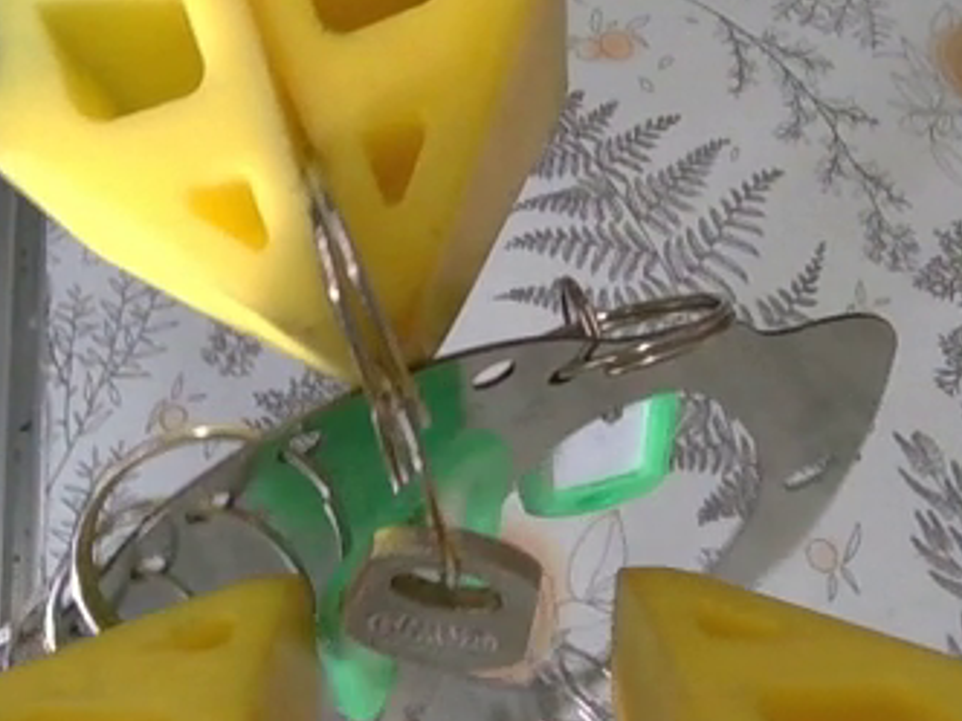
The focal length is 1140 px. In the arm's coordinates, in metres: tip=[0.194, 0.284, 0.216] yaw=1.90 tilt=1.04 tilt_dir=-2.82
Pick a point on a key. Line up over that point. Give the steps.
Key: at (473, 623)
Spot straight below the gripper: (463, 660)
Error right in the picture ≈ 0.001 m
Error up in the picture ≈ 0.003 m
Picture right, in the arm's axes = (cos(yaw), sin(yaw)) = (cos(1.90), sin(1.90)) = (-0.323, 0.946)
Picture up, in the arm's axes = (-sin(yaw), cos(yaw)) = (-0.946, -0.323)
Move = error right × picture right + error up × picture up = 0.001 × (-0.323, 0.946) + 0.003 × (-0.946, -0.323) = (-0.003, 0.000) m
Goal = tip + move = (0.194, 0.284) + (-0.003, 0.000) = (0.191, 0.284) m
Length of the move = √((-0.003)² + 0.000²) = 0.003 m
Lined up to begin with (within 0.02 m)? 0.003 < 0.02, so yes
